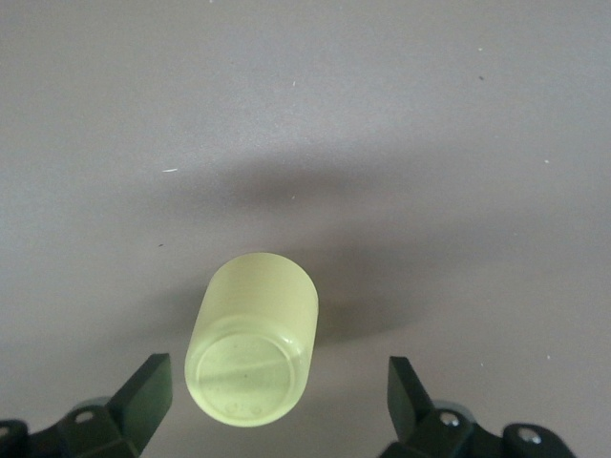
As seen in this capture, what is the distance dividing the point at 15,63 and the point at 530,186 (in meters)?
0.325

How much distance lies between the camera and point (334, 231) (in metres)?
0.240

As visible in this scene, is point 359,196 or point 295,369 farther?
point 359,196

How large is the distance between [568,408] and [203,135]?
32.2 centimetres

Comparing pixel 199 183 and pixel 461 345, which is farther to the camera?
pixel 461 345

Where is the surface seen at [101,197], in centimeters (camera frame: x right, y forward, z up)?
(-13.0, 23.1, 2.0)

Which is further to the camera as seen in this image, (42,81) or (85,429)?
(42,81)

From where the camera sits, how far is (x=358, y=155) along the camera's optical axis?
232 mm

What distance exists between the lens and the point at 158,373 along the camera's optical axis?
0.451 feet

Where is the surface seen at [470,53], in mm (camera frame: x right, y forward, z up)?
(99, 224, 108)

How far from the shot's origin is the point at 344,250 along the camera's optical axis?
0.243m

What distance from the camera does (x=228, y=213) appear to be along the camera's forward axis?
23.5cm

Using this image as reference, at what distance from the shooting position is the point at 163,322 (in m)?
0.247

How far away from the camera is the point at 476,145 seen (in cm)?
23.4

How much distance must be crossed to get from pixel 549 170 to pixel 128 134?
0.879 feet

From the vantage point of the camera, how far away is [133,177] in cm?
22.9

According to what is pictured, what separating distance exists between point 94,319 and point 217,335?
0.131 m
